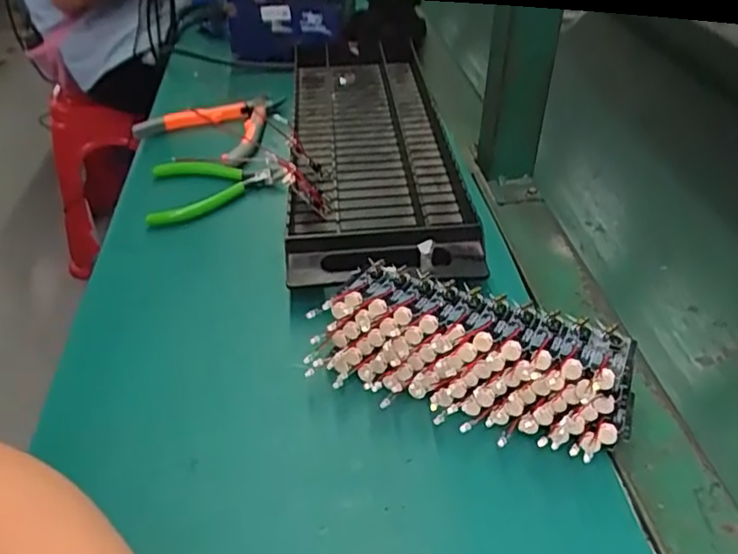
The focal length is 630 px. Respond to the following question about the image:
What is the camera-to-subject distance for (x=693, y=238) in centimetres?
100.6

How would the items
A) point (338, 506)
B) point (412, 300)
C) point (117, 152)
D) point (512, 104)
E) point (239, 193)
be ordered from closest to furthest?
1. point (338, 506)
2. point (412, 300)
3. point (512, 104)
4. point (239, 193)
5. point (117, 152)

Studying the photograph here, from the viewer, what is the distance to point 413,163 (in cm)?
52.3

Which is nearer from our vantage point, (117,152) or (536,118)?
(536,118)

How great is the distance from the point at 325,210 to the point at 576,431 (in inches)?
9.76

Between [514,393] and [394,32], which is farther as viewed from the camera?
[394,32]

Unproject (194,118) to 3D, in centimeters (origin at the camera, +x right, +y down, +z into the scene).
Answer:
(-16.4, -14.9, 59.1)

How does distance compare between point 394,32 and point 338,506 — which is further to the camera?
point 394,32

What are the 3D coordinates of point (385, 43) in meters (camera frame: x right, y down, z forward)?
(0.018, -0.245, 0.659)

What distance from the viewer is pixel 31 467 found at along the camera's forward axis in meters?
0.27

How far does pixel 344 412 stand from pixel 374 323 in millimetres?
52

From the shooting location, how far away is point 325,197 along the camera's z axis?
19.34 inches

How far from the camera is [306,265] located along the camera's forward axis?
1.396 ft

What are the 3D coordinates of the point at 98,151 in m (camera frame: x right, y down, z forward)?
(-0.596, -0.277, 1.388)

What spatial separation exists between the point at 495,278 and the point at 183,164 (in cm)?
30.1

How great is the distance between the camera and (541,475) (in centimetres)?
31.1

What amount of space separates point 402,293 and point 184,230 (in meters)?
0.22

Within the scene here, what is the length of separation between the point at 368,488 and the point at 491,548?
6.4cm

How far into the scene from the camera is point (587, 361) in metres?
0.32

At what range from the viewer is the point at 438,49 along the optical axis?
2.521ft

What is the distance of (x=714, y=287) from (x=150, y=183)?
0.92m

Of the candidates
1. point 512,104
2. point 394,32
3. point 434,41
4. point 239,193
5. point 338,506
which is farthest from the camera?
point 434,41

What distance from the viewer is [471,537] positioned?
0.29 meters
